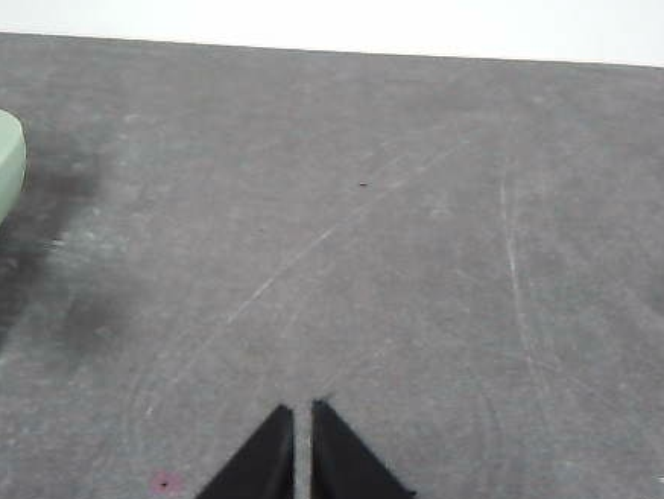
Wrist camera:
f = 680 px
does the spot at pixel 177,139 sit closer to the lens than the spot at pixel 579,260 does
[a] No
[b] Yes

a

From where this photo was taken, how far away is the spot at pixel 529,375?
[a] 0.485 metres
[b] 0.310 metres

b

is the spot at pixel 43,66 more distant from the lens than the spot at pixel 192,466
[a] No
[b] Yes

b

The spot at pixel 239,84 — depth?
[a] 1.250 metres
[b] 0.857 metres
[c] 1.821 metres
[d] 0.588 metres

d

